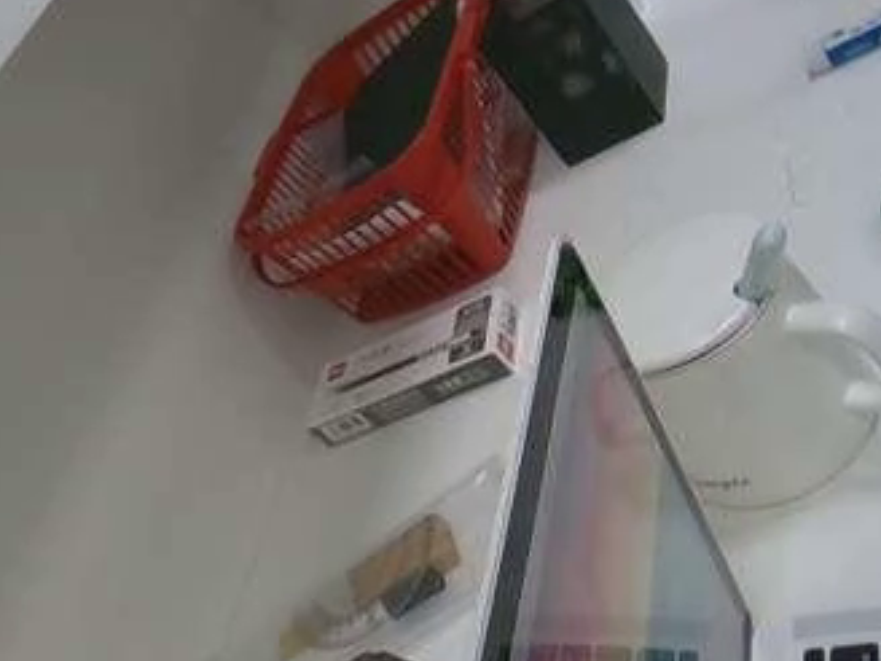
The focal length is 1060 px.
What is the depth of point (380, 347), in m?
0.693
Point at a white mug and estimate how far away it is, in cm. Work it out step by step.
Location: (772, 380)
Edges: (703, 218), (832, 476)
Size in the image = √((832 - 703)² + (476 - 218)²) = 288 px
True size ≈ 11.6 cm
Distance from the camera = focal length × true size / size in the image = 1060 × 11.6 / 288 = 42.7 cm
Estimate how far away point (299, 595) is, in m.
0.630
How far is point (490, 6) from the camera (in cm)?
70.2
